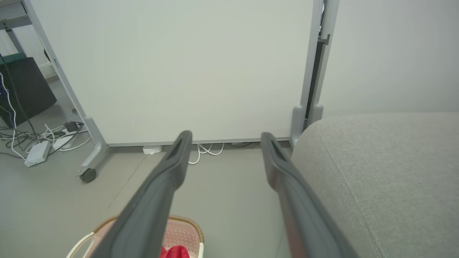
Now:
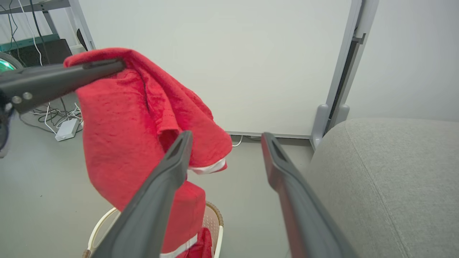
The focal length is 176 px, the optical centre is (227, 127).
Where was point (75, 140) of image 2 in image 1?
[47, 163]
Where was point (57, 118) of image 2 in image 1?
[27, 141]
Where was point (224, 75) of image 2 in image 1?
[198, 83]
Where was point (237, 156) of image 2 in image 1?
[218, 166]
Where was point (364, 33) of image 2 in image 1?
[328, 34]
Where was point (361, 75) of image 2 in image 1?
[330, 75]
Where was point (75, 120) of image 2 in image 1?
[46, 142]
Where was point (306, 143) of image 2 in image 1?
[286, 144]
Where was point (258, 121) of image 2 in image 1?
[237, 127]
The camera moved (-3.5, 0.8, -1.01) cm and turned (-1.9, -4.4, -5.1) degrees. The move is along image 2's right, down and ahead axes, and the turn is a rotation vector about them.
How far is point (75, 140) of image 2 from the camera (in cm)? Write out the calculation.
In image 1: (47, 163)
Lens distortion: too large to triangulate
Estimated depth ≈ 100.2 cm
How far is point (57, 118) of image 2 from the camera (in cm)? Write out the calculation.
In image 1: (27, 141)
Lens distortion: too large to triangulate
Estimated depth ≈ 123.3 cm
